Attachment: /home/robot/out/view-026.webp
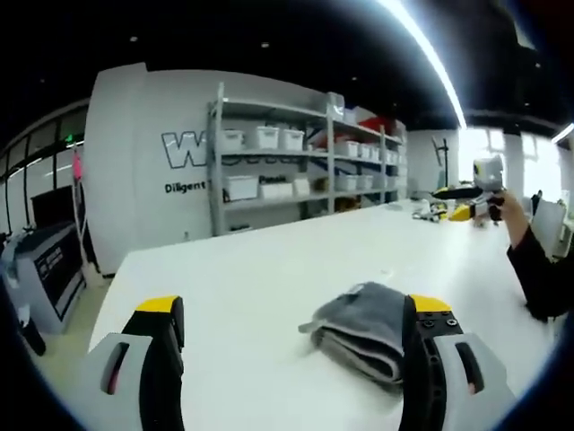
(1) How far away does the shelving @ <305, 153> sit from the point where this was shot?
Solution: approximately 7.2 feet
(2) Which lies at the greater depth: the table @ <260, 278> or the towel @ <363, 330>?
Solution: the table
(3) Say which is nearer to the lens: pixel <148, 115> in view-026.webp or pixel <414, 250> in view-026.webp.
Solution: pixel <414, 250> in view-026.webp
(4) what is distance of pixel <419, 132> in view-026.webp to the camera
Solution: approximately 14.2 feet
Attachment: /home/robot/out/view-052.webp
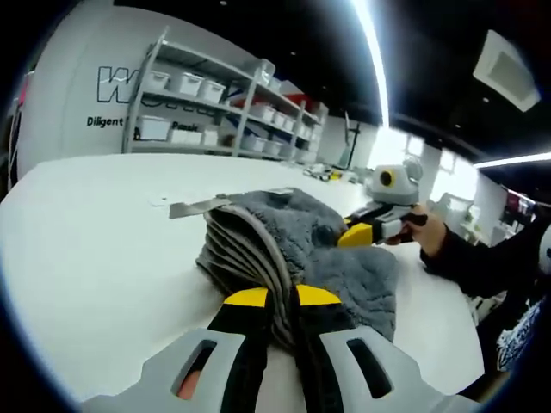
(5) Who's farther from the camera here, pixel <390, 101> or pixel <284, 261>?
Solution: pixel <390, 101>
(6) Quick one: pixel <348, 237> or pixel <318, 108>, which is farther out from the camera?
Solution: pixel <318, 108>
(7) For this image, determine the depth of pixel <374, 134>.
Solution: approximately 15.8 feet
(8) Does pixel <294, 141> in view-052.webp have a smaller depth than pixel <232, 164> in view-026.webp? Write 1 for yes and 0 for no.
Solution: 0
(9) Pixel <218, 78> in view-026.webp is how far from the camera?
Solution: approximately 6.5 feet
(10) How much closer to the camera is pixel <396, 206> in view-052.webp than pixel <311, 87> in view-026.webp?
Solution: 8.5 feet
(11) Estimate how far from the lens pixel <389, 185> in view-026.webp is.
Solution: approximately 12.3 feet
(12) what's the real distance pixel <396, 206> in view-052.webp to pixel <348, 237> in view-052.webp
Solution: approximately 0.4 feet
